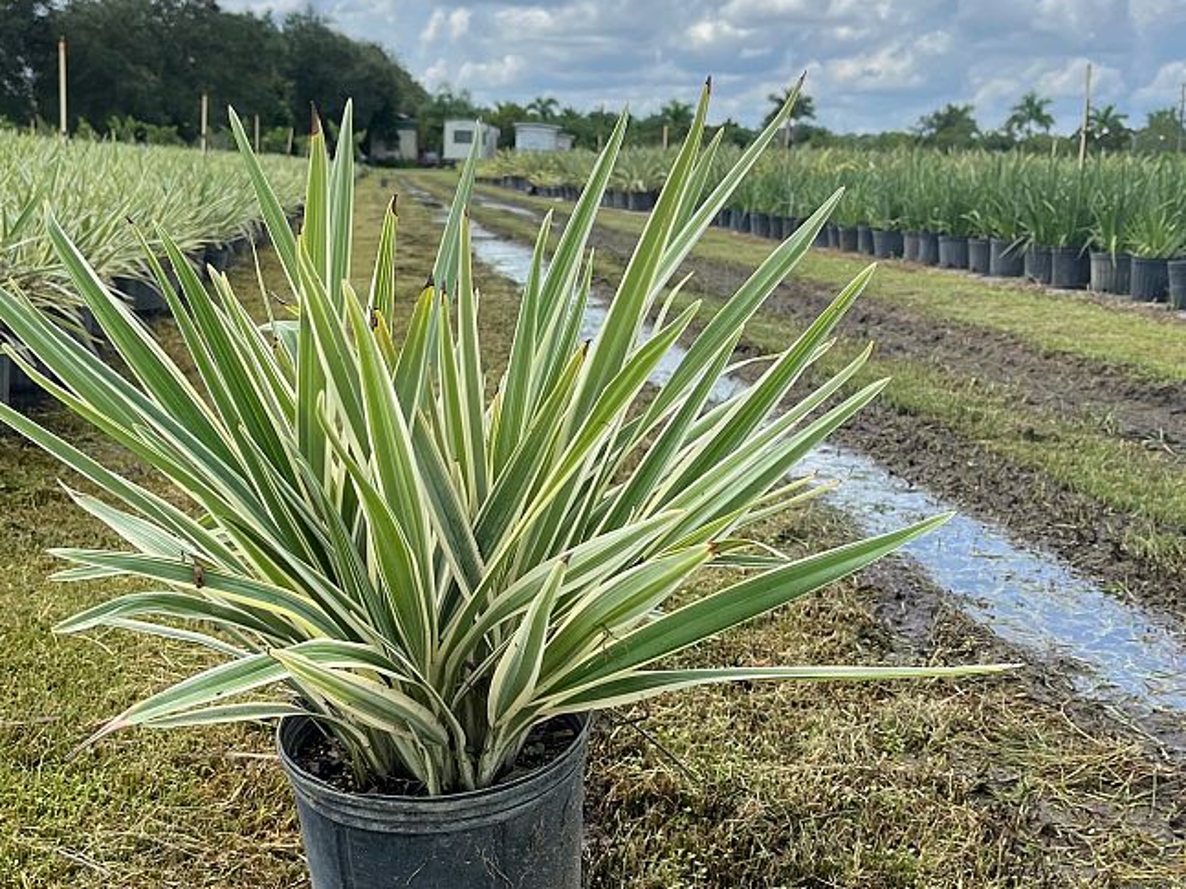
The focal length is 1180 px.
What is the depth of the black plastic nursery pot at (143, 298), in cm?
593.8
